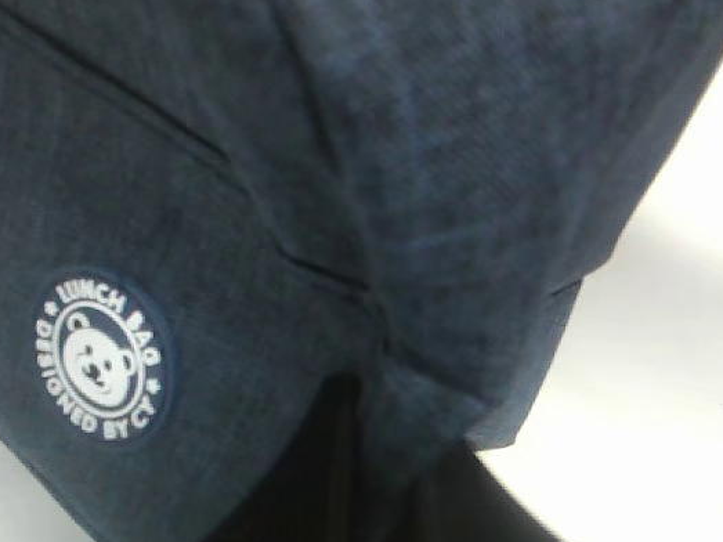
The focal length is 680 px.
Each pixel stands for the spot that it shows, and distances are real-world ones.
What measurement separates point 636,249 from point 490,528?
237 millimetres

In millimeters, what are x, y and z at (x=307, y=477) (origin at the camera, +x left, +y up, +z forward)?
(7, -26, 87)

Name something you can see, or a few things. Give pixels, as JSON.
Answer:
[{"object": "round white bear badge", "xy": [101, 357]}]

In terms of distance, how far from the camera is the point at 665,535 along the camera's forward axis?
22.8 centimetres

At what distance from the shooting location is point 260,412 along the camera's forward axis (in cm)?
12.0

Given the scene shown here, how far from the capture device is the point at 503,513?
80 mm

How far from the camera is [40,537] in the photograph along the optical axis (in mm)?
192

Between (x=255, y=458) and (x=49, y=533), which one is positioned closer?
(x=255, y=458)

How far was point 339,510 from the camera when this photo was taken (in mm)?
81

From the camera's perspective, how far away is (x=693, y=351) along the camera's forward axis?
0.267m

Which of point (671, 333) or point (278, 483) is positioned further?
point (671, 333)

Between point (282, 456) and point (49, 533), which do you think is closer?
point (282, 456)

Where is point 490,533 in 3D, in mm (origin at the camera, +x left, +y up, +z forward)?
(-14, -28, 75)

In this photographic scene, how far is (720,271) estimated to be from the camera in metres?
0.290

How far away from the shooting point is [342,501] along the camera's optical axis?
83 millimetres

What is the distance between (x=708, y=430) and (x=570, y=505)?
2.56 inches

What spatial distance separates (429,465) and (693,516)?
0.186 m

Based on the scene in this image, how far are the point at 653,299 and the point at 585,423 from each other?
6.6 centimetres
